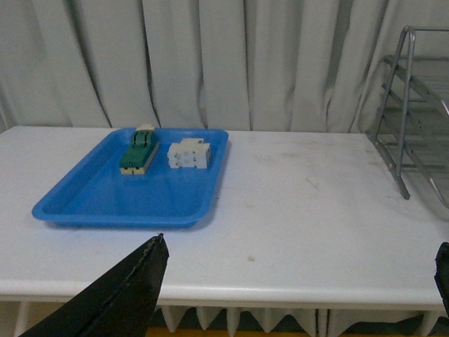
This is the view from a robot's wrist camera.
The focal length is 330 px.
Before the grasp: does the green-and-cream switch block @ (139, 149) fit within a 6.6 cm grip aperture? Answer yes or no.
Yes.
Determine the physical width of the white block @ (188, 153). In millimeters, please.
79 mm.
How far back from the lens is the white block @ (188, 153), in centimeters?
62.0 cm.
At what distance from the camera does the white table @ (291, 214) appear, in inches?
20.7 in.
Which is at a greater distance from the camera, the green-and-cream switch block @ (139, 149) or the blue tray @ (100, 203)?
The green-and-cream switch block.
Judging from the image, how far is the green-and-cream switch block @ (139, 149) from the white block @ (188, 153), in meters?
0.106 m.
